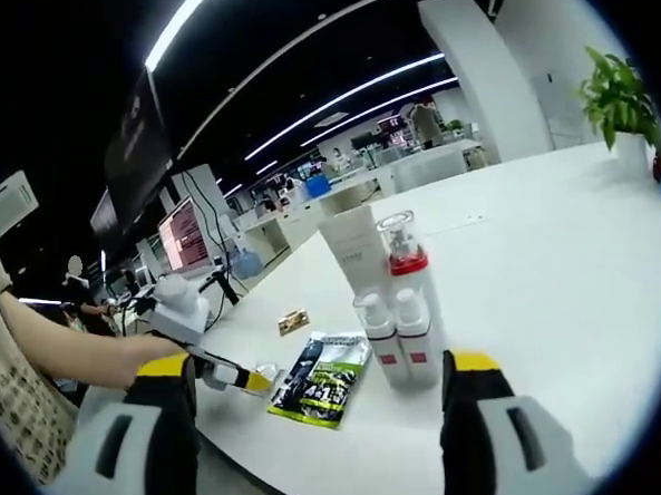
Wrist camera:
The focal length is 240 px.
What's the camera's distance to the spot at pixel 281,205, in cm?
Roughly 346.0 centimetres.

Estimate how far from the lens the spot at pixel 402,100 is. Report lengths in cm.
Somewhere near 438.8 centimetres.

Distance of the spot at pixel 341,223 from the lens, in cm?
Approximately 22.7 centimetres.

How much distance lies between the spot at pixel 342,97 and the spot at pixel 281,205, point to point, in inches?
Close to 105.2 inches.

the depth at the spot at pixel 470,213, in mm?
525 millimetres.

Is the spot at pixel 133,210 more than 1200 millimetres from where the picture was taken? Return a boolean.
False

